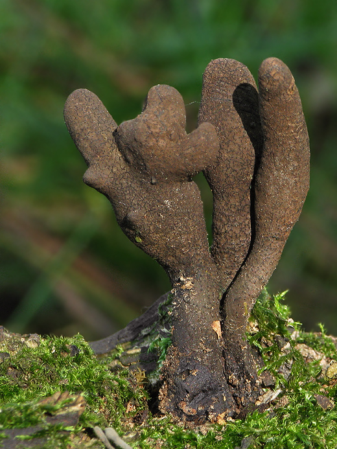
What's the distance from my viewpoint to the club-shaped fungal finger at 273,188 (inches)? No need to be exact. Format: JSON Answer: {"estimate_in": 5}
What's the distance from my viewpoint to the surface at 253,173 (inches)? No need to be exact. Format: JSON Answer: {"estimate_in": 5}
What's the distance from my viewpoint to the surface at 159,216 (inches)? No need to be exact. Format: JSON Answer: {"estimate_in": 5}
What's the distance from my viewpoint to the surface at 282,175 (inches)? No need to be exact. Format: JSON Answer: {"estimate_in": 5}
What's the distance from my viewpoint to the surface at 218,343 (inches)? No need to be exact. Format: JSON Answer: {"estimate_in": 5}
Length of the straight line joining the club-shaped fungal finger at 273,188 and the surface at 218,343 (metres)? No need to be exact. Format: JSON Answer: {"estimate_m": 0.03}
